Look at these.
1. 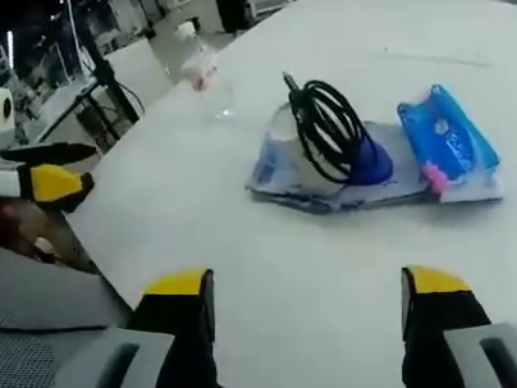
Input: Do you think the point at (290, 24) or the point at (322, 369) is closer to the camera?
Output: point at (322, 369)
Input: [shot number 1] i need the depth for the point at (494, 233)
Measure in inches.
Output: 7.0
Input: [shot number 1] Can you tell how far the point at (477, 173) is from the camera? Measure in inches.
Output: 6.9
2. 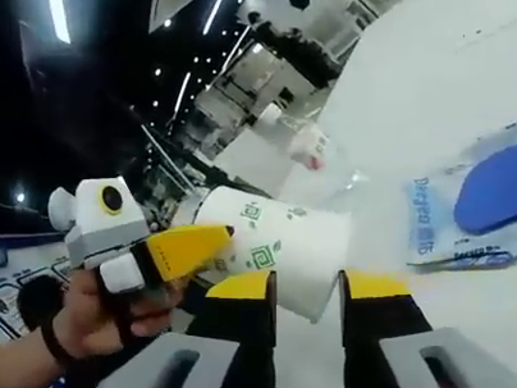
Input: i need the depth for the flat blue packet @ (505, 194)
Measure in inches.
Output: 6.1
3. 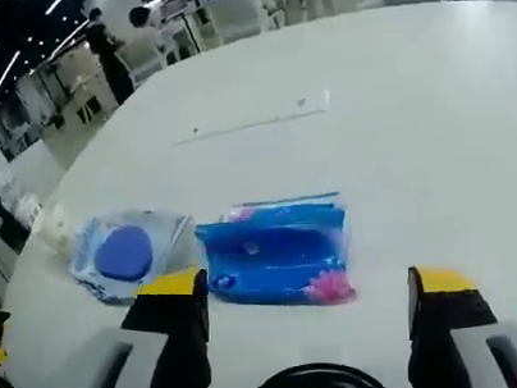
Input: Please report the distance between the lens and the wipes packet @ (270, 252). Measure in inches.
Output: 8.4
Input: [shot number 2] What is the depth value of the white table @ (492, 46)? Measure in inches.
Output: 9.3
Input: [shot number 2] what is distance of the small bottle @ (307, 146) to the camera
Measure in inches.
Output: 14.7
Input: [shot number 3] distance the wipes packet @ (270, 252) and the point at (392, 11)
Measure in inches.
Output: 31.6
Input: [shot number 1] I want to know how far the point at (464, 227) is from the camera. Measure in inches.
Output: 7.8
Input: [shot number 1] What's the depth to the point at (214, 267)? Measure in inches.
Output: 11.0
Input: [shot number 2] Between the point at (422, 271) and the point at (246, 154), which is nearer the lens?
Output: point at (422, 271)
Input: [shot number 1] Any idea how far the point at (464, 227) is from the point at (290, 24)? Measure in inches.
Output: 30.9
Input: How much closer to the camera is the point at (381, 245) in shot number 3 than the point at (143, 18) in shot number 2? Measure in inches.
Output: 96.1
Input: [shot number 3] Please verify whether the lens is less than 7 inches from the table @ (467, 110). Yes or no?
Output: no
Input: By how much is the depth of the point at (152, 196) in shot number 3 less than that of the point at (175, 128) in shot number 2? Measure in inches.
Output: 192.8
